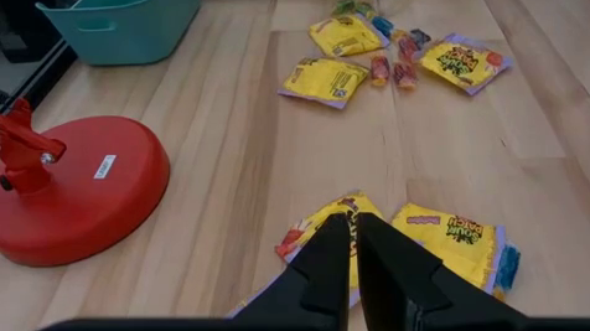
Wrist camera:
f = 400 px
I'd like to know which is nearer the camera: the surface at x=518, y=75 or the surface at x=15, y=277. Answer: surface at x=15, y=277
Relative to the camera, is the surface at x=301, y=241 farther off than the surface at x=512, y=8? (Y/N) Answer: N
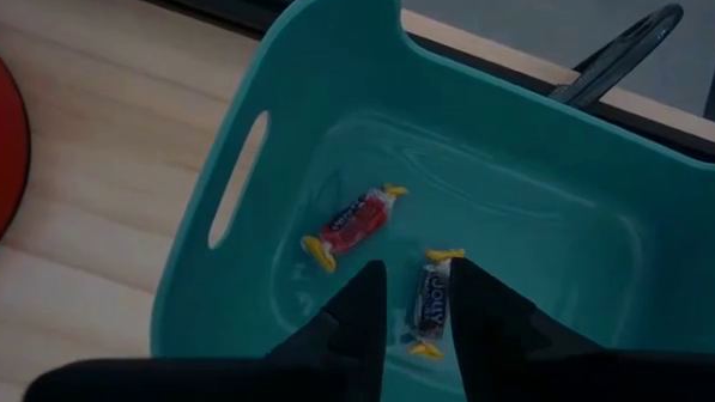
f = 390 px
I'd like to know which is nearer the camera: the surface at x=158, y=220 or the surface at x=247, y=250. Answer: surface at x=247, y=250
Relative to the camera, is the surface at x=265, y=193 farther off than the surface at x=89, y=138? (Y/N) Answer: N
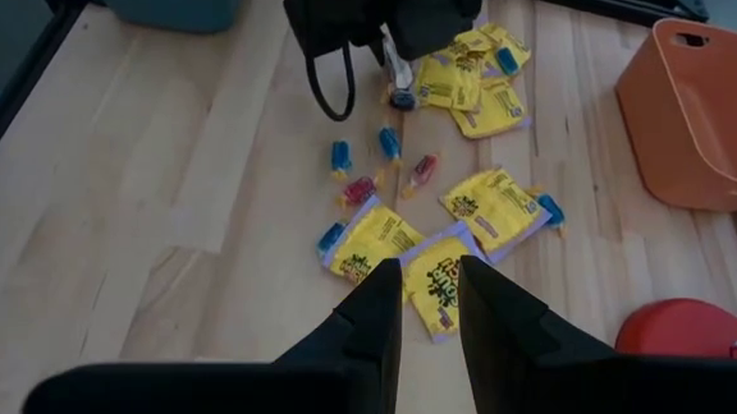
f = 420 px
I'd like to know which is nearer the camera: the surface at x=598, y=97 or the surface at x=253, y=100. Answer: surface at x=253, y=100
